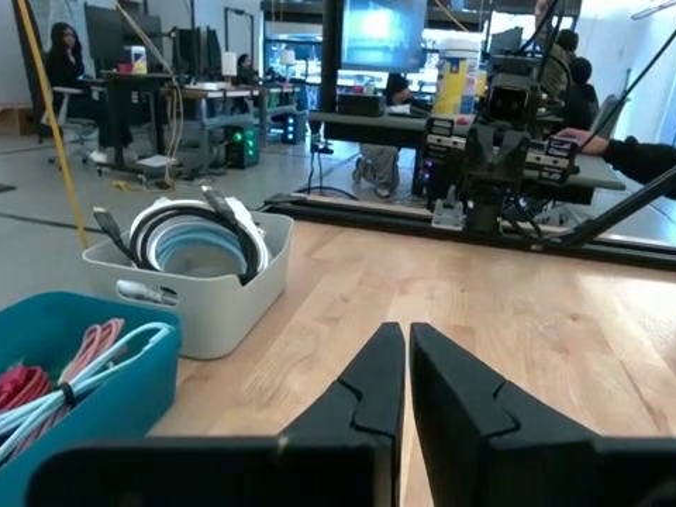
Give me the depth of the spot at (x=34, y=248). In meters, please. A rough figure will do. About 2.75 meters.
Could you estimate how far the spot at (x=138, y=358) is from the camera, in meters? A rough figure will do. I'd estimate 0.30 meters.
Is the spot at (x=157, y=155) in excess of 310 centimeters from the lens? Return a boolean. true
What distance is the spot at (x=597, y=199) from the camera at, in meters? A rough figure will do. Roughly 1.05 meters from the viewpoint.
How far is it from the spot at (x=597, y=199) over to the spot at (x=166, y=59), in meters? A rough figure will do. Close to 4.51 meters.
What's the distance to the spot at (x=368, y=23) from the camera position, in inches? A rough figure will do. I'd say 47 inches.
